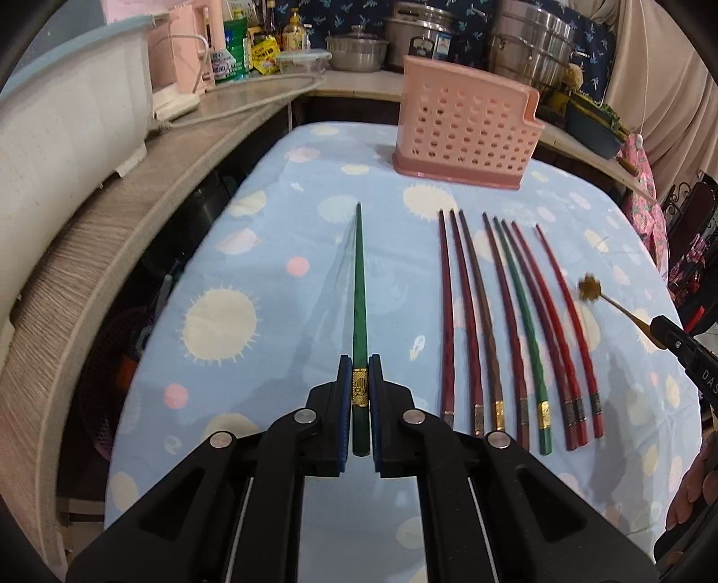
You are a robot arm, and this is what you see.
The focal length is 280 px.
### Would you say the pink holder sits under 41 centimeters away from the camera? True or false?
True

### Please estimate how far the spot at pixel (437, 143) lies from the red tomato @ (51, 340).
No red tomato in view

